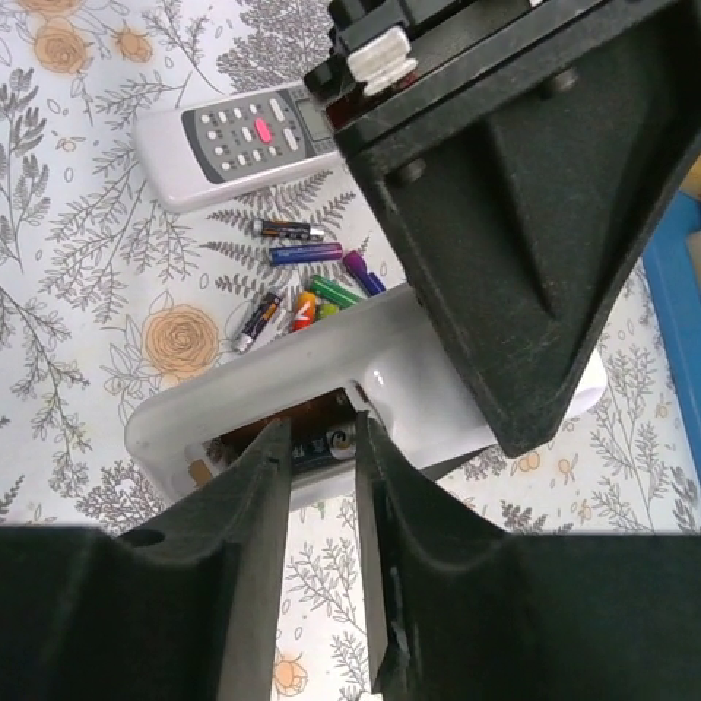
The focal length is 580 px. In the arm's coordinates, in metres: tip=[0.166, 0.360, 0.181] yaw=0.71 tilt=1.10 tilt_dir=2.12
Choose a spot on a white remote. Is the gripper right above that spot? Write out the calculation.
White remote: at (215, 152)
Where the gripper would land: (318, 431)
Error right in the picture: about -0.017 m
Error up in the picture: about 0.161 m
Picture right, in the arm's axes = (cos(yaw), sin(yaw)) = (cos(0.71), sin(0.71)) = (0.758, 0.652)
Picture up, in the arm's axes = (-sin(yaw), cos(yaw)) = (-0.652, 0.758)
Move = error right * picture right + error up * picture up = -0.017 * (0.758, 0.652) + 0.161 * (-0.652, 0.758) = (-0.118, 0.111) m
Goal = tip + move = (0.166, 0.360) + (-0.118, 0.111) = (0.048, 0.471) m
Length of the move = sqrt((-0.118)^2 + 0.111^2) = 0.162 m
Lined up (within 0.02 m)? 0.162 >= 0.02, so no
